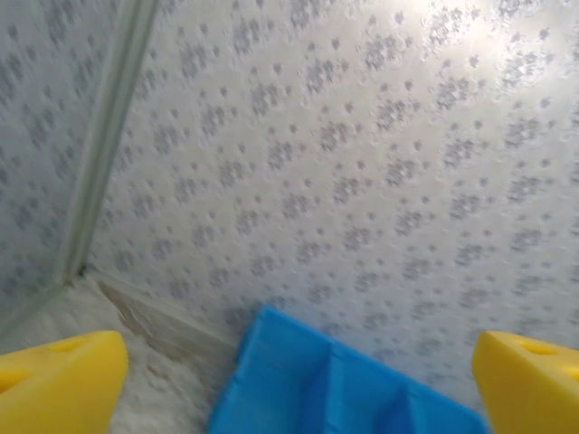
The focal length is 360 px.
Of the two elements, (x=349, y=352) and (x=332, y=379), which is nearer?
(x=332, y=379)

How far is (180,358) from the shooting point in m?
0.587

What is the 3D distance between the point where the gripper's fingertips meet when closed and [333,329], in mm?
601

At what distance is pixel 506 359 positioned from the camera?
79 mm

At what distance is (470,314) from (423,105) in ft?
1.223

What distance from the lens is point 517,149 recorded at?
505mm

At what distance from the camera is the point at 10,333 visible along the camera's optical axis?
0.501m

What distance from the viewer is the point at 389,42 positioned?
0.468 meters

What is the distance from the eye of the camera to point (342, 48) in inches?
18.86

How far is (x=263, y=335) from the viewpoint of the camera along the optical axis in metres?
0.628

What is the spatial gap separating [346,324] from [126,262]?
1.403ft

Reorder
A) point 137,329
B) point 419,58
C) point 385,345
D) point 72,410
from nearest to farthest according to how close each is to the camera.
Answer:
point 72,410, point 419,58, point 137,329, point 385,345

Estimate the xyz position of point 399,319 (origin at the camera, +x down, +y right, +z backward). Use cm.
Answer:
(18.4, 19.1, -63.9)

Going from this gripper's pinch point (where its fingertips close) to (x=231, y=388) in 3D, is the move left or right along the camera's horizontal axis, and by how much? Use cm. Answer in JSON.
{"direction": "left", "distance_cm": 8.8}

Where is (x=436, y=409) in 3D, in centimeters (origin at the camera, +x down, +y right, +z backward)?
(34.4, 25.6, -63.1)

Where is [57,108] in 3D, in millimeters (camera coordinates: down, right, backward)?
(-136, -293, -434)

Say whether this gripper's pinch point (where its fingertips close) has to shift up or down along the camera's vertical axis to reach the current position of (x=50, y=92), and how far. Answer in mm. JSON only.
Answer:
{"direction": "up", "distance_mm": 181}

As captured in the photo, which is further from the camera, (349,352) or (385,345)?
(385,345)

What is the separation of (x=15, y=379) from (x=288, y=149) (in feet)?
1.631

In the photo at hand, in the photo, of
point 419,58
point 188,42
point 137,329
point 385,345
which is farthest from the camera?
point 385,345

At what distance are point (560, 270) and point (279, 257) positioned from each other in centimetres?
46.1

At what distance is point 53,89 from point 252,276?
401 mm

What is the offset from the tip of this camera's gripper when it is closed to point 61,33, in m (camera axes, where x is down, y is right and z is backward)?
(-0.236, -0.255, -0.291)

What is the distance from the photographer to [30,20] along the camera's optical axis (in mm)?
341

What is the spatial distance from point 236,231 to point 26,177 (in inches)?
11.83

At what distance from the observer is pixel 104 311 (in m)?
0.594

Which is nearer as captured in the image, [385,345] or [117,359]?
[117,359]
